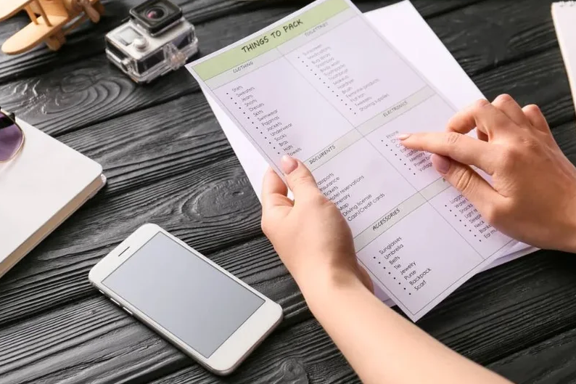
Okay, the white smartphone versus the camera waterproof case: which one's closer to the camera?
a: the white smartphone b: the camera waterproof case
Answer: a
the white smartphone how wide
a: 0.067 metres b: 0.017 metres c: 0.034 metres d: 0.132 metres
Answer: a
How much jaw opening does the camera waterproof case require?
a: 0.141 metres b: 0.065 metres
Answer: b
